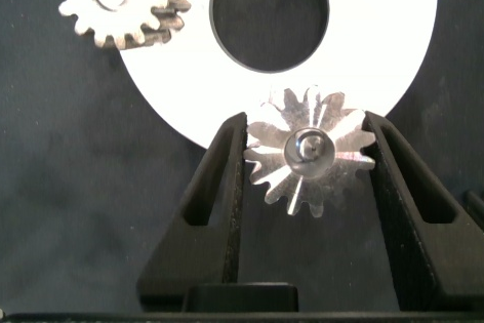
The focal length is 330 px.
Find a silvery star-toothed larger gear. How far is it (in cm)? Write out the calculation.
Position in the image: (308, 137)
Opposite edges: (266, 102), (343, 188)
Size in the image = sqrt((343 - 266)**2 + (188 - 102)**2) = 115 px
Real size ~ 3.6 cm
Depth = focal length * real size / size in the image = 330 * 3.6 / 115 = 10.3 cm
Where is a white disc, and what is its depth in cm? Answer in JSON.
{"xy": [199, 88], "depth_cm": 15.4}
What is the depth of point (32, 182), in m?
0.18
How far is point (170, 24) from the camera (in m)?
0.13
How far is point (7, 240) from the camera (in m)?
0.20
